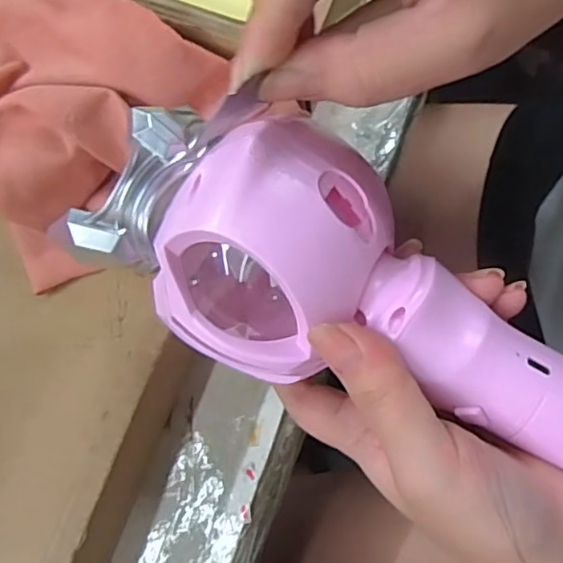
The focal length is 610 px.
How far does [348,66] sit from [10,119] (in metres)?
0.188

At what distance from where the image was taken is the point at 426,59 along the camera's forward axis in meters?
0.164

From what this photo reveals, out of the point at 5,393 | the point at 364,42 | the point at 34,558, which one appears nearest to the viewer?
the point at 364,42

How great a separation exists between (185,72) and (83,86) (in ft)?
0.148

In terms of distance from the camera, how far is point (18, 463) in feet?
0.982

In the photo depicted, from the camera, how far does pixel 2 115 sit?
0.950ft

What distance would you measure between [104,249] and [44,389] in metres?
0.126

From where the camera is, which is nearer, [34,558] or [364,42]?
[364,42]

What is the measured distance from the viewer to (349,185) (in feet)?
0.637

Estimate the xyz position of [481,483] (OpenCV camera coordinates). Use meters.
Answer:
(0.063, 0.063, 0.185)

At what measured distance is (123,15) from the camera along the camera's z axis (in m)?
0.276

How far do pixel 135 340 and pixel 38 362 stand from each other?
48 millimetres

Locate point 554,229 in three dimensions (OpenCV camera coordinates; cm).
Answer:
(18.0, -3.4, 38.6)

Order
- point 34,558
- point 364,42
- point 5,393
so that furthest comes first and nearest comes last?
point 5,393
point 34,558
point 364,42

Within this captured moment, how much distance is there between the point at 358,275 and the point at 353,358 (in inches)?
1.04

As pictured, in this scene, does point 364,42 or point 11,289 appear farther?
point 11,289

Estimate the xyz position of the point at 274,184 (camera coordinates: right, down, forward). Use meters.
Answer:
(-0.001, -0.029, 0.183)

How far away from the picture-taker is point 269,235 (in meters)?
0.182

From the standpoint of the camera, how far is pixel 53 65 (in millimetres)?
294

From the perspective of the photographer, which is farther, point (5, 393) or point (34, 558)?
point (5, 393)

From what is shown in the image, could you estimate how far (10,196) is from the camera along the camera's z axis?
0.287 m

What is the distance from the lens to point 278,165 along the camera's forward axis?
7.23 inches

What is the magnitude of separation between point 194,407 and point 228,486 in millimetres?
42
